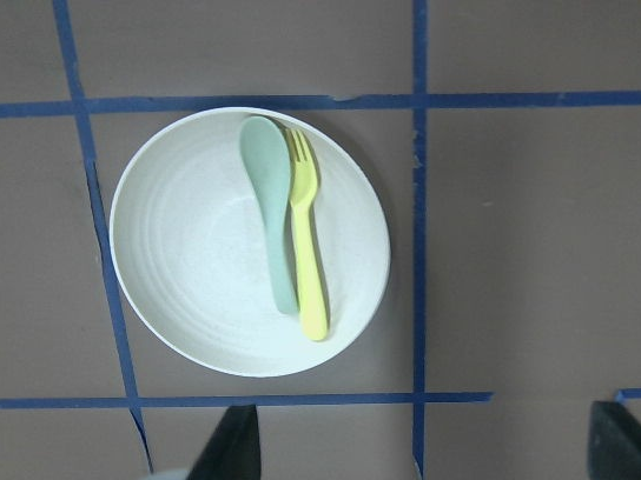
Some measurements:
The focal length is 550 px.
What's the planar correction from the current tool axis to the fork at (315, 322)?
Shift 6.9 centimeters left and 4.8 centimeters down.

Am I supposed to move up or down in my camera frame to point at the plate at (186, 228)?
Go up.

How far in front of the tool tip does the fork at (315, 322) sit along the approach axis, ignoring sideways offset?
Approx. 25.6 centimeters.

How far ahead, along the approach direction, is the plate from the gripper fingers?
The plate is 26.1 centimeters ahead.

